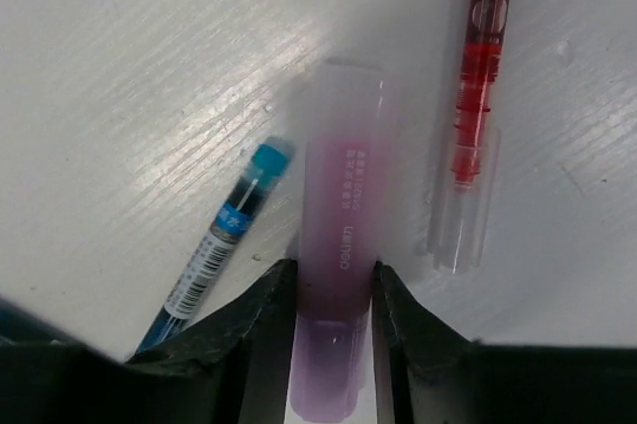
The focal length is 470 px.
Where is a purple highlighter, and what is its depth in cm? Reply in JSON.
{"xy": [350, 111], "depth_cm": 12.7}
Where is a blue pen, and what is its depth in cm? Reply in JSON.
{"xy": [272, 157], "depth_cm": 13.2}
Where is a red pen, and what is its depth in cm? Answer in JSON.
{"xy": [461, 208], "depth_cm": 14.2}
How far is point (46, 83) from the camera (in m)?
0.128
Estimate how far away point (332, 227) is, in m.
0.138
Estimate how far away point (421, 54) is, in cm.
12.5
